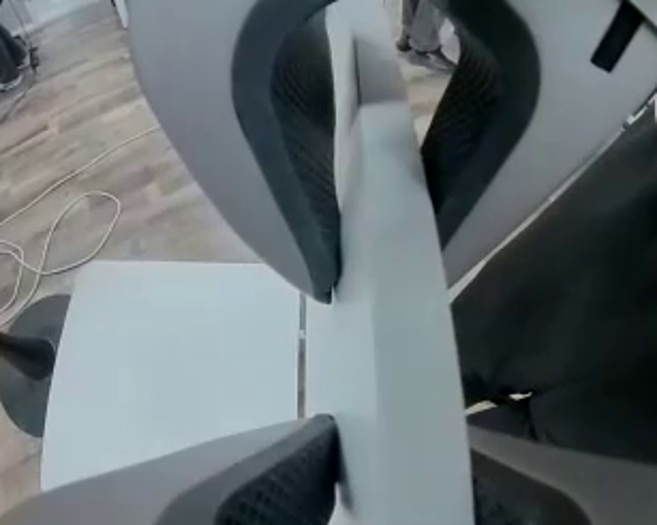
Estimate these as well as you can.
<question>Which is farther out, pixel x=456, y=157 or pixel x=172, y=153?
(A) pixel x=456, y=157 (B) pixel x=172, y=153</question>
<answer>B</answer>
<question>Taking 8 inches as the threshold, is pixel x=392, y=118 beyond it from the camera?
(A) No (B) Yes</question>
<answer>A</answer>
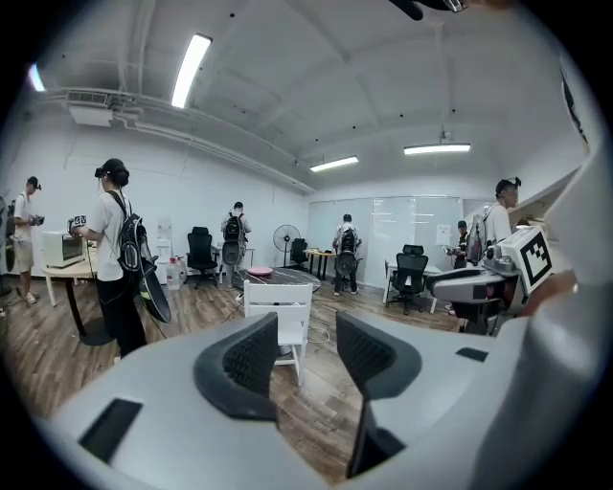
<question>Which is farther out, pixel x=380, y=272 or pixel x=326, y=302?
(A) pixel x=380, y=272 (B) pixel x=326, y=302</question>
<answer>A</answer>
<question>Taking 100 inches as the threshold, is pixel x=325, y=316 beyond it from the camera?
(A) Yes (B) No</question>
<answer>B</answer>
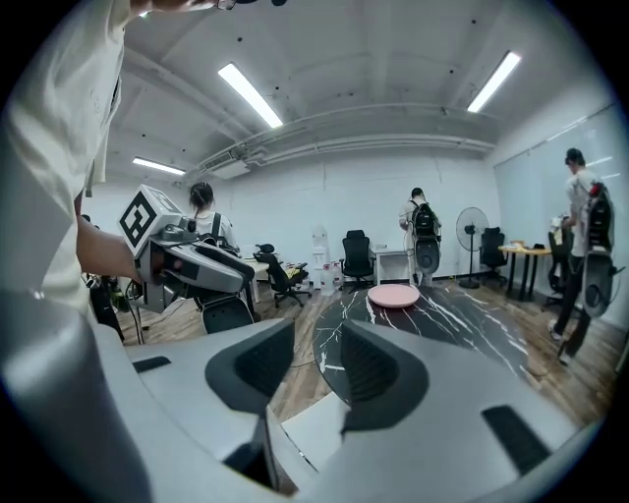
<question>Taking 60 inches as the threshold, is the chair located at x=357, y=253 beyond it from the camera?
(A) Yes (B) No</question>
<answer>A</answer>
